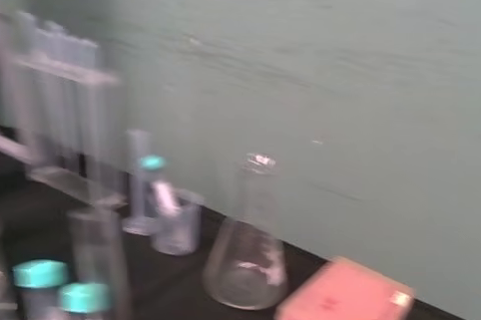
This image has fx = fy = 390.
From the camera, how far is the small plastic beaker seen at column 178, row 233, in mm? Approx. 435 millimeters.
